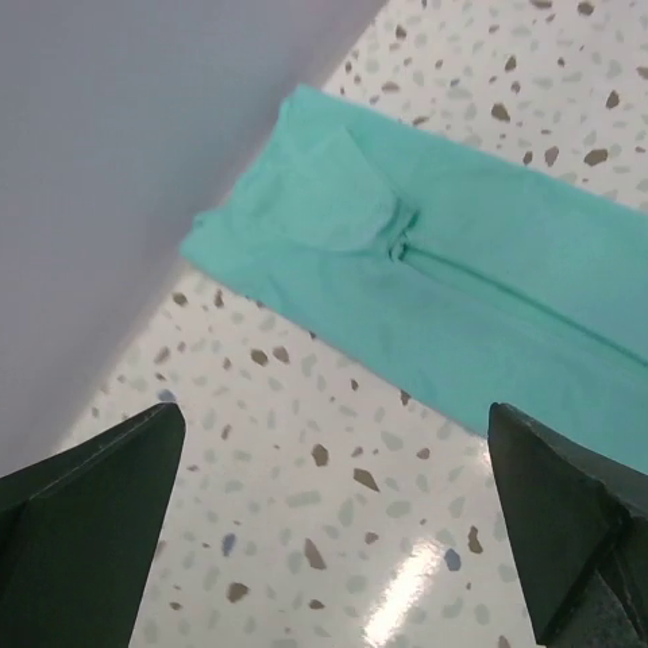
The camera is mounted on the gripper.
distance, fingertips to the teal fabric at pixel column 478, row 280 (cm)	33.6
